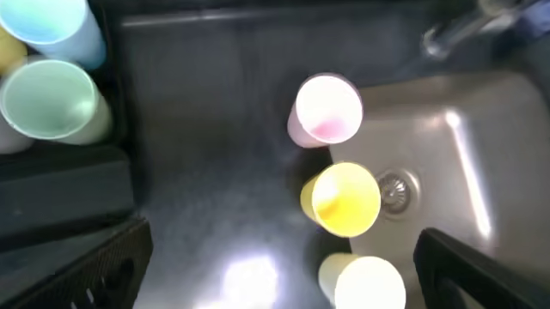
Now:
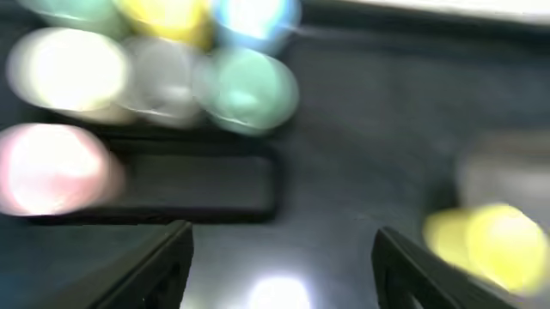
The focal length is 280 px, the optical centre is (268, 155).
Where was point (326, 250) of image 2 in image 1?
[196, 236]
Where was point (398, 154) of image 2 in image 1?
[261, 129]
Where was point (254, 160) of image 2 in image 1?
[106, 163]
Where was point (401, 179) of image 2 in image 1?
[267, 153]
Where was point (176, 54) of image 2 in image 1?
out of view
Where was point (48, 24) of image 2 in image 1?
out of view
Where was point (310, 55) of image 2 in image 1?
[153, 42]
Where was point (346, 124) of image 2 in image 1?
[202, 109]
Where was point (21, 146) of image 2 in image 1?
out of view
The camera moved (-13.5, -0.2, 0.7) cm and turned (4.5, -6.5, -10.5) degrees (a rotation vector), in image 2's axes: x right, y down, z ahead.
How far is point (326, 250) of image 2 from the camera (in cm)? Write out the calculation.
Match in image 1: (196, 236)
Lens distortion: small
With the camera's turn undone = (196, 236) rotated by (-4.5, 6.5, 10.5) degrees = (212, 246)
Parallax in x = 212 - 326 = -114 px
Pixels from centre = 212 - 268 = -56 px
Depth = (focal length * move right - pixels from centre * move ahead) / parallax = (280 * (-13.5) - (-56) * 0.7) / (-114) = (-3780 - (-39.2)) / (-114) = -3740.8 / (-114) = 32.8 cm
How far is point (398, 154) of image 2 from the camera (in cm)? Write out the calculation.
Match in image 1: (261, 129)
Lens distortion: small
With the camera's turn undone = (261, 129) rotated by (-4.5, 6.5, 10.5) degrees = (295, 153)
Parallax in x = 295 - 398 = -103 px
Pixels from centre = 295 - 268 = 27 px
Depth = (focal length * move right - pixels from centre * move ahead) / parallax = (280 * (-13.5) - 27 * 0.7) / (-103) = (-3780 - 18.9) / (-103) = -3798.9 / (-103) = 36.9 cm
